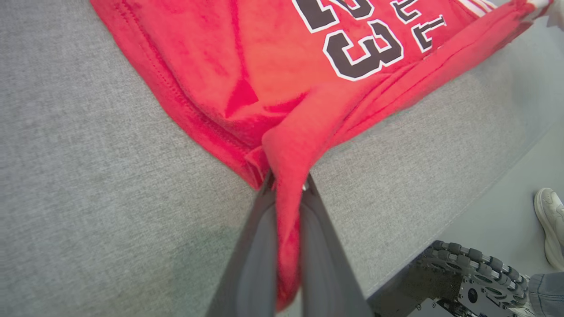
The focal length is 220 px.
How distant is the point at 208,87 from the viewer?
0.404 feet

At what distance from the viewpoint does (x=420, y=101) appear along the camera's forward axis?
0.176 meters

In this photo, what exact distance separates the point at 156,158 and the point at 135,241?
0.041m

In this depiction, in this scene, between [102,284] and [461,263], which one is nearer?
[102,284]

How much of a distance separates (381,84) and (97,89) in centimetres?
17.6

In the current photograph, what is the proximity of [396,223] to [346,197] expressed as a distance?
48mm

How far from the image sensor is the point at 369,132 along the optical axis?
0.154 meters

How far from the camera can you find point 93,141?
0.343 ft

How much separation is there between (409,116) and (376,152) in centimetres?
4.6

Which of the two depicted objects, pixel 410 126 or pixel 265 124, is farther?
pixel 410 126

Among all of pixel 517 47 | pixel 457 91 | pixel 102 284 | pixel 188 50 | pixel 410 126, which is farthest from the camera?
pixel 517 47

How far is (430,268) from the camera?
41.8cm

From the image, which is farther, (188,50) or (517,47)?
(517,47)

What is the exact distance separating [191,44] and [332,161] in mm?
113

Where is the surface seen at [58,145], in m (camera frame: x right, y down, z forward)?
(-0.108, -0.003, 0.099)

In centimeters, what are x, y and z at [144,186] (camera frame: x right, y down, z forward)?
(-6.9, 1.8, 10.7)

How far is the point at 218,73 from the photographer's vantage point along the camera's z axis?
0.128 metres

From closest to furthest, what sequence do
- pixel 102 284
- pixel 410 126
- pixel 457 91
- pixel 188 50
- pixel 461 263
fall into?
pixel 102 284 → pixel 188 50 → pixel 410 126 → pixel 457 91 → pixel 461 263

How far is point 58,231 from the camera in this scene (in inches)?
3.66

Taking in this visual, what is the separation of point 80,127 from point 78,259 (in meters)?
0.063

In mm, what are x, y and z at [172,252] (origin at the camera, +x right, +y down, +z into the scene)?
(-54, 50, 106)

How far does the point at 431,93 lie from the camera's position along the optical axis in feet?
0.595

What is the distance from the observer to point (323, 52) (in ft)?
0.511
